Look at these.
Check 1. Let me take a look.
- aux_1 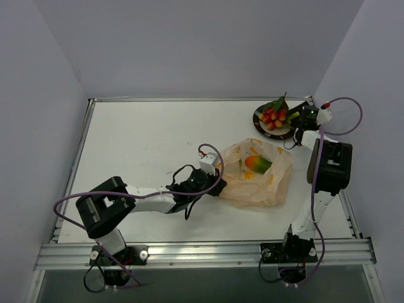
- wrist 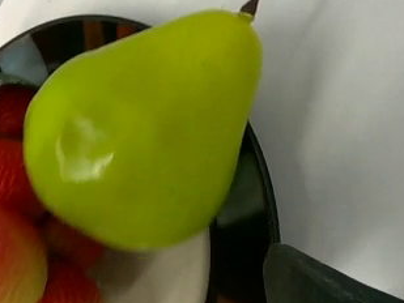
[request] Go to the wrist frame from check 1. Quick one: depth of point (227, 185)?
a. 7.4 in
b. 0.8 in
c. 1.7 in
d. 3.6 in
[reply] a
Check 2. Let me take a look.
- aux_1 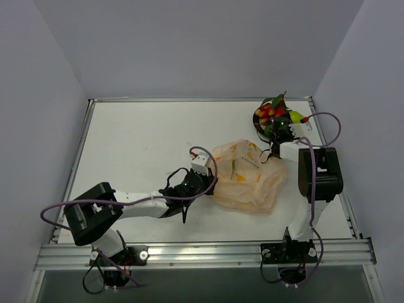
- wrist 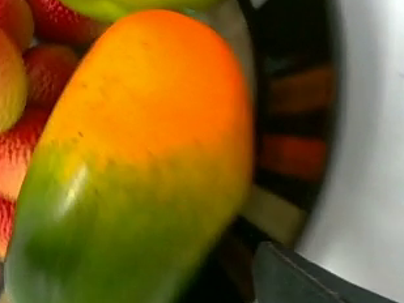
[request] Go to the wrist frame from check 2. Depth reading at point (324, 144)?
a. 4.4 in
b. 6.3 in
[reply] b
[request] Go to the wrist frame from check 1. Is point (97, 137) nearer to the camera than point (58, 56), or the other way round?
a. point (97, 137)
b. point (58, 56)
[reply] a
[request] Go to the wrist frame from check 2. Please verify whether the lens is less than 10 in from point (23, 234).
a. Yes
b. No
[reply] a
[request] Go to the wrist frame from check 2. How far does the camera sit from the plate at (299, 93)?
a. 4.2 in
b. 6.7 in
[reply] b
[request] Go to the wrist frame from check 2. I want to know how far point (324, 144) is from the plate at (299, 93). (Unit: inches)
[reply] 0.8 in
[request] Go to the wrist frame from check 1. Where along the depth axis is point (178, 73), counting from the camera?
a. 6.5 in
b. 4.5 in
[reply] a
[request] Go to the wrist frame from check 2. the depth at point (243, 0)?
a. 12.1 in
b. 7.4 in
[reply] b
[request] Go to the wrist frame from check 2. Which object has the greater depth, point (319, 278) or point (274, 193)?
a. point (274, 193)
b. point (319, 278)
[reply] a
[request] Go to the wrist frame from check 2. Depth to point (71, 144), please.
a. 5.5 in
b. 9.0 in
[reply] a
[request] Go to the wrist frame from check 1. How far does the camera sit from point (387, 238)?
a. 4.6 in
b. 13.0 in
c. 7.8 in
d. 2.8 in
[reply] c
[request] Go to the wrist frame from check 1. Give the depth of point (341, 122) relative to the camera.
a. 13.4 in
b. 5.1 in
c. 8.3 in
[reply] c
